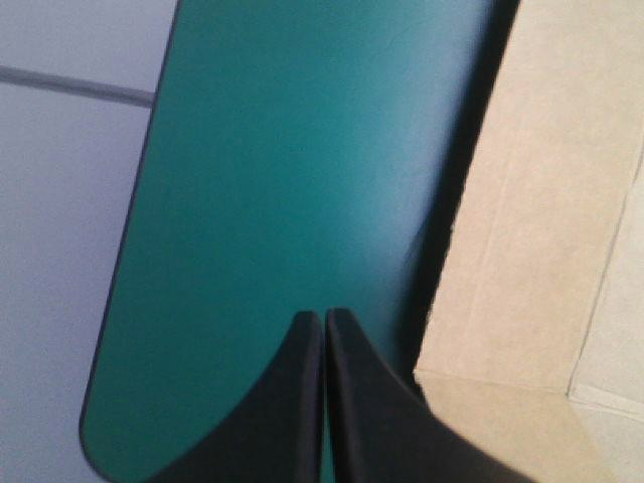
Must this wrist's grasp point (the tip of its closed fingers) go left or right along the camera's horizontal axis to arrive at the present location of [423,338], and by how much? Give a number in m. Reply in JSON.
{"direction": "right", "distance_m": 0.048}

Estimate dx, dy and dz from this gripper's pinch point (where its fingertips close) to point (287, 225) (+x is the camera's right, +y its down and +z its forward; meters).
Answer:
(-0.018, -0.027, 0.138)

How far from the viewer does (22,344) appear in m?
0.26

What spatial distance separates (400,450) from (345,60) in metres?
0.23

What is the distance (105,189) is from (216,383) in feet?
0.38

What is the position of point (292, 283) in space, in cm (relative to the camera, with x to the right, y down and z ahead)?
(-1.3, 3.5, 25.8)

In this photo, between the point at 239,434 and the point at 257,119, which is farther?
the point at 257,119

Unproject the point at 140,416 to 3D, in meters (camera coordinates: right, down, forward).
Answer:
(-0.091, 0.102, 0.257)

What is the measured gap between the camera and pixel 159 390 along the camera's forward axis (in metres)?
0.26

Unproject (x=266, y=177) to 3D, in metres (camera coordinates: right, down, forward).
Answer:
(-0.027, -0.020, 0.258)

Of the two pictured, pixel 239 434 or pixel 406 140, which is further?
pixel 406 140

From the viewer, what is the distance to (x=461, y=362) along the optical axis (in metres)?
0.26

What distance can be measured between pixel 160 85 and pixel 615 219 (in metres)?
0.24

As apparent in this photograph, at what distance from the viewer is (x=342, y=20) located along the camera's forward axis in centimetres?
26.1

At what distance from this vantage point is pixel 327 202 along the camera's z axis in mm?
261

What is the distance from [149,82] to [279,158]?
0.08 metres

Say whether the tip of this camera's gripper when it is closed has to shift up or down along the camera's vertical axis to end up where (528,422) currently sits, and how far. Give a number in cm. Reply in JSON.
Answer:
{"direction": "down", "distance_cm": 6.7}

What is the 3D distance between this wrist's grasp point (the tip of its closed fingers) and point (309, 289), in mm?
138

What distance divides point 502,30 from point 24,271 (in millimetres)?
279

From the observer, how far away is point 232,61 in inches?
10.21

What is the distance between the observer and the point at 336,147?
262 mm

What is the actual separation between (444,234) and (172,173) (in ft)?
0.47

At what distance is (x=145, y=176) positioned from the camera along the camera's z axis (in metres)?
0.26

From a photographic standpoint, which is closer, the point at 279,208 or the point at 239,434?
the point at 239,434

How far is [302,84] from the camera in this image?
260 millimetres
